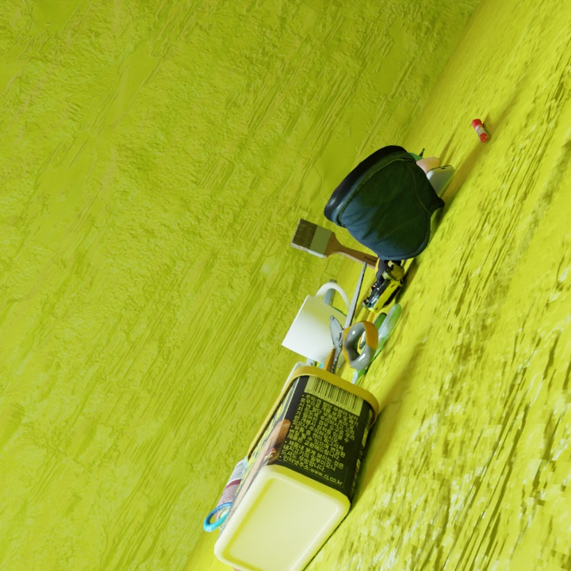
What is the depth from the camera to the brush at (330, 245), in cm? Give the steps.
Edges: (295, 231), (377, 262)
Physical size across the line of sight ≈ 11.6 cm
Size in pixels = sqrt((377 - 295)^2 + (262 - 231)^2) = 88 px
Focal length ≈ 730 px
Distance = focal length * physical size / size in pixels = 730 * 11.6 / 88 = 96.2 cm
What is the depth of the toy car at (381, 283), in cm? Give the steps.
Edges: (396, 261), (375, 311)
Physical size across the line of sight ≈ 6.2 cm
Size in pixels = sqrt((396 - 375)^2 + (311 - 261)^2) = 54 px
Distance = focal length * physical size / size in pixels = 730 * 6.2 / 54 = 83.8 cm
